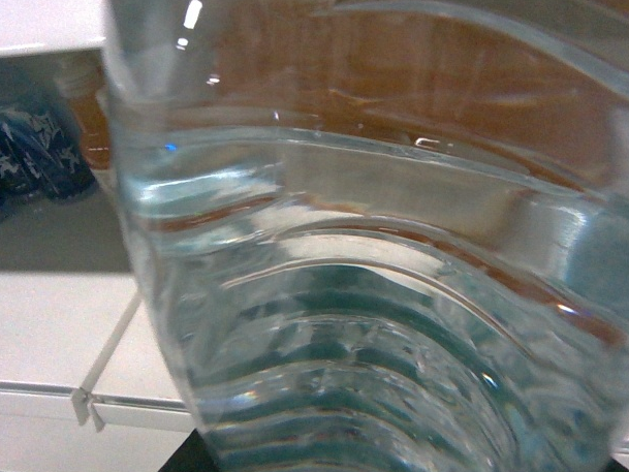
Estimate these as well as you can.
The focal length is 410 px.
The distance from the camera to pixel (26, 171) is 54.7 cm.
In camera coordinates, pixel (10, 329) has a depth of 41.1 cm.
Of pixel (112, 414) and pixel (3, 309), the one sitting further away is pixel (3, 309).
